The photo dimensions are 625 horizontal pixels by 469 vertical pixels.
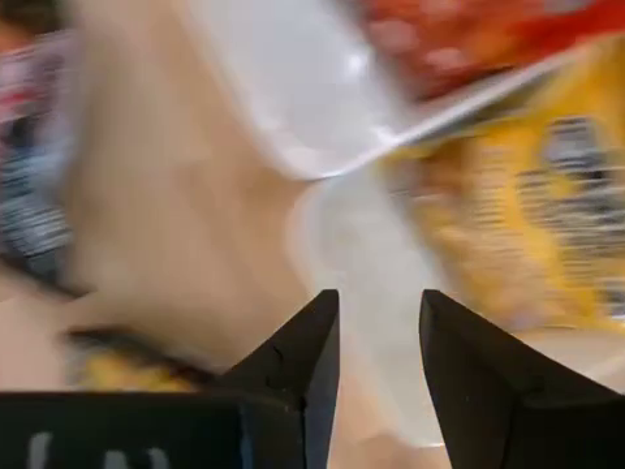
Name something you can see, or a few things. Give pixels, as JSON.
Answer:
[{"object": "yellow crinkly noodle packet", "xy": [597, 184]}]

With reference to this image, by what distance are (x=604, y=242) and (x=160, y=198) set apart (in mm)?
235

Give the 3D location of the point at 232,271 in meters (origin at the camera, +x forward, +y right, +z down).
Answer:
(0.263, -0.049, 0.023)

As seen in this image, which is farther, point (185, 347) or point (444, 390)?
point (185, 347)

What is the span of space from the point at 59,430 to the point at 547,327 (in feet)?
0.73

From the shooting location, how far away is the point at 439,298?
9.7 cm

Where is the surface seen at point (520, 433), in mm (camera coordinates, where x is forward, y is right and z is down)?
(55, 28, 27)

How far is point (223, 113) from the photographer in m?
0.24

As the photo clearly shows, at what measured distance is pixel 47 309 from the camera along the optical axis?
266 millimetres

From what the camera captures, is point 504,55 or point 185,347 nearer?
point 504,55

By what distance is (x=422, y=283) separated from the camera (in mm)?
262

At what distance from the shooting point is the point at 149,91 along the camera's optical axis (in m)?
0.24

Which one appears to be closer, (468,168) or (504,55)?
(504,55)

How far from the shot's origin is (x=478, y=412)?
6.8 centimetres

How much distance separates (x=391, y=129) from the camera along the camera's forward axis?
237 mm

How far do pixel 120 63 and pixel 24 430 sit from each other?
241 millimetres

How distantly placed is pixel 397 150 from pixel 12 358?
270mm

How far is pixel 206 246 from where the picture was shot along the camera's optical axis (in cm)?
25.9
